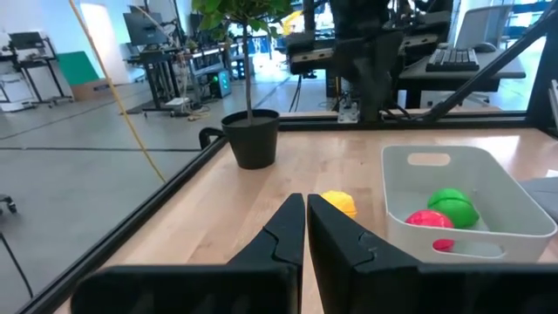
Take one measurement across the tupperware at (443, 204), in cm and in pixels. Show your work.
True size: about 17.9 cm
Opposite edges: (385, 204), (537, 204)
Size in the image = 537 - 385 = 152 px
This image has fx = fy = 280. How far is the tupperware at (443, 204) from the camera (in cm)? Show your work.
Distance = focal length * true size / size in the image = 280 * 17.9 / 152 = 33.0 cm
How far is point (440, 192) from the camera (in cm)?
36.9
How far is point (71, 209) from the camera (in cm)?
218.5
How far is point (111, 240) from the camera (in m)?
0.387
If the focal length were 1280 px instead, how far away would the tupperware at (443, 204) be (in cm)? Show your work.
Distance = focal length * true size / size in the image = 1280 * 17.9 / 152 = 150.7 cm
